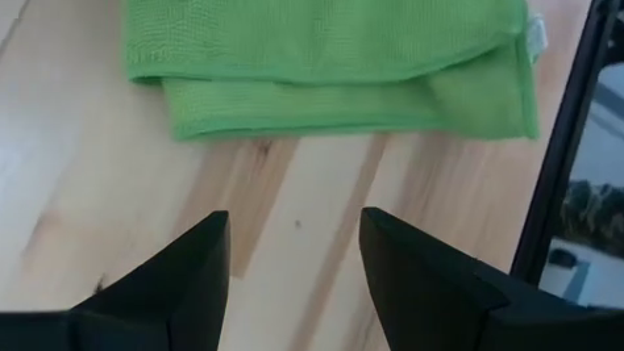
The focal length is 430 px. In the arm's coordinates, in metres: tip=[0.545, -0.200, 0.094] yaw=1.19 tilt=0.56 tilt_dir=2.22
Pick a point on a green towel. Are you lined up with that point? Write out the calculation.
Green towel: at (324, 23)
Going straight down, the gripper lands at: (218, 218)
Offset right in the image ≈ 0.043 m
Offset up in the image ≈ 0.088 m
Image right, in the arm's axes = (cos(yaw), sin(yaw)) = (cos(1.19), sin(1.19)) = (0.372, 0.928)
Image up, in the arm's axes = (-sin(yaw), cos(yaw)) = (-0.928, 0.372)
Move = offset right × image right + offset up × image up = 0.043 × (0.372, 0.928) + 0.088 × (-0.928, 0.372) = (-0.066, 0.073) m
Goal = tip + move = (0.545, -0.200) + (-0.066, 0.073) = (0.479, -0.127) m
Length of the move = √((-0.066)² + 0.073²) = 0.098 m
Lined up (within 0.02 m)? 0.098 ≥ 0.02, so no
